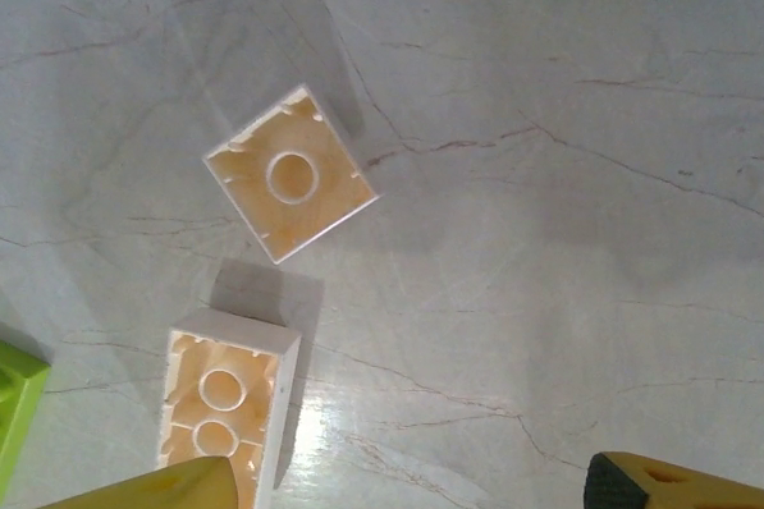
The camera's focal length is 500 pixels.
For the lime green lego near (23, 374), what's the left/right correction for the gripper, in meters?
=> 0.121 m to the left
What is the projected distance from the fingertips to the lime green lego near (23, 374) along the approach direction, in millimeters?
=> about 61 mm
